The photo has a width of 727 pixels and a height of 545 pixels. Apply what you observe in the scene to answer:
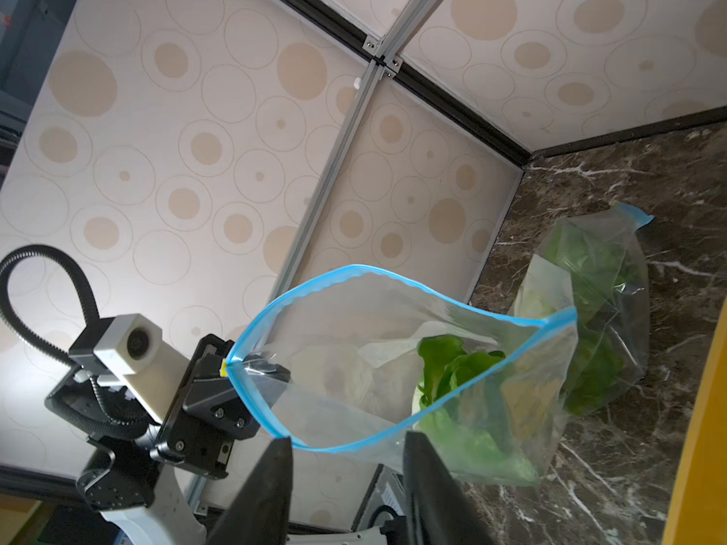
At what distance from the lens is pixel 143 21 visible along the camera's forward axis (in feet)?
1.860

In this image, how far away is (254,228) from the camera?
681mm

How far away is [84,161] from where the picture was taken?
0.569 meters

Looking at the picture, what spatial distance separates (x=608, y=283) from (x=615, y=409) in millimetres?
159

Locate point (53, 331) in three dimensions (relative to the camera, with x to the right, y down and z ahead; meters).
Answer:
(-0.595, 0.105, 0.591)

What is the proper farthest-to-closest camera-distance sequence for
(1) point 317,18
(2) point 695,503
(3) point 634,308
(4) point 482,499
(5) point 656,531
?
(1) point 317,18 > (4) point 482,499 > (3) point 634,308 > (5) point 656,531 > (2) point 695,503

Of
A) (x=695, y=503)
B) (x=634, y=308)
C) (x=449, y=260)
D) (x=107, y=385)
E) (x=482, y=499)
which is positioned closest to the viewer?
(x=107, y=385)

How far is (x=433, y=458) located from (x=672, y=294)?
53.3 cm

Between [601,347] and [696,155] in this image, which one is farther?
[696,155]

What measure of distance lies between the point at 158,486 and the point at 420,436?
382mm

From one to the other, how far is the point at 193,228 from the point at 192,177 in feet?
0.313

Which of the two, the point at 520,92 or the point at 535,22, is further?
the point at 520,92

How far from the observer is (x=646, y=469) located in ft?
1.335

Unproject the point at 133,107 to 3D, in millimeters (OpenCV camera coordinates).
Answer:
(-435, -290, 581)

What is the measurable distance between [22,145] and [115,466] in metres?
0.583

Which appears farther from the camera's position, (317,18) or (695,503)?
(317,18)

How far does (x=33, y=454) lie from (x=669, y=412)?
105.1 cm

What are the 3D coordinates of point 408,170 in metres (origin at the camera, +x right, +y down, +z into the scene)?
(0.106, -0.226, 0.773)

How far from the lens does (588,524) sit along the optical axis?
43.4 cm

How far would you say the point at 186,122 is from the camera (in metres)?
0.612

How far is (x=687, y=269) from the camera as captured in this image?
444 millimetres

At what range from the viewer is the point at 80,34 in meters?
0.541

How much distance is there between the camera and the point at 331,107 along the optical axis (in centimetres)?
69.6
